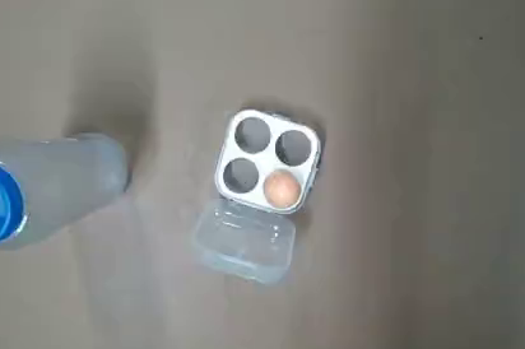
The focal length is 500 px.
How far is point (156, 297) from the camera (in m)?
0.625
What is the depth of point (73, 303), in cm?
62.9
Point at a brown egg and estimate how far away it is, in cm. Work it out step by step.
Position in the image: (280, 187)
Edge pixels: (282, 170), (282, 208)
Size in the image = 208 - 170 = 38 px
True size ≈ 4.3 cm
Depth = focal length * true size / size in the image = 500 * 4.3 / 38 = 56.6 cm
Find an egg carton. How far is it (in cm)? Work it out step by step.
Position in the image: (266, 143)
Edge pixels: (222, 149), (315, 175)
Size in the image = sqrt((315 - 222)^2 + (175 - 149)^2) = 97 px
True size ≈ 10.8 cm
Depth = focal length * true size / size in the image = 500 * 10.8 / 97 = 55.7 cm
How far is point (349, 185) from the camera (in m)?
0.587
